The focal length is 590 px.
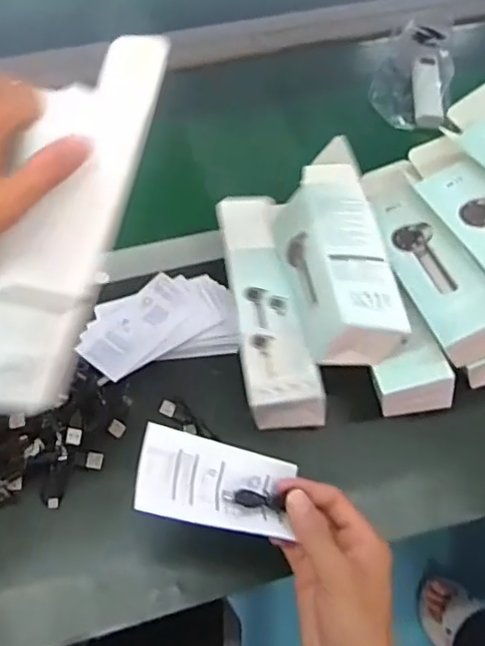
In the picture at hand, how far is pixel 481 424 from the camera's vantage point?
588 millimetres

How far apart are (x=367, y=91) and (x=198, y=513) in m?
0.64

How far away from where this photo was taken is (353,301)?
0.49m

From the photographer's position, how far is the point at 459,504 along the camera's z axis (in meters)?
0.58

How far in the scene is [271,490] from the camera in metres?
0.42

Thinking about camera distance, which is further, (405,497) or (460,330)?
(405,497)

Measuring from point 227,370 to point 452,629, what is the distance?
0.89 m

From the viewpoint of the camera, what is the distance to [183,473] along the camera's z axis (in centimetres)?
40.0

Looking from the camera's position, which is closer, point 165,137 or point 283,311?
point 283,311

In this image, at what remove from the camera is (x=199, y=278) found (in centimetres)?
59.5

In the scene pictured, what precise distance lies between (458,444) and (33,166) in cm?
46.1

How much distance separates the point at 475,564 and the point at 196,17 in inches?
49.81

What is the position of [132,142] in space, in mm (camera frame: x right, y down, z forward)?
(-62, -102, 319)

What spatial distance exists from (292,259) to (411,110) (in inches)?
14.70

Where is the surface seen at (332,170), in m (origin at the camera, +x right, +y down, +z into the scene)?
(0.086, -0.151, 0.573)

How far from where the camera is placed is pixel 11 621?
1.521ft

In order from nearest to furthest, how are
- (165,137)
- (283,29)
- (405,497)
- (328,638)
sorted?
(328,638) < (405,497) < (165,137) < (283,29)

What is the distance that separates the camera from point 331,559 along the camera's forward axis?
40.7 centimetres

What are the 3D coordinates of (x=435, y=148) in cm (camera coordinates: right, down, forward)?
(18.8, -17.4, 59.2)

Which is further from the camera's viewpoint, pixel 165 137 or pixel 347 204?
pixel 165 137

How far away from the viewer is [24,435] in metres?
0.49

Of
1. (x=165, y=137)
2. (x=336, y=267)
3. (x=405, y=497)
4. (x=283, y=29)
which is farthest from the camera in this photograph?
(x=283, y=29)

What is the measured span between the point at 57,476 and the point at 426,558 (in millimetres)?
1071
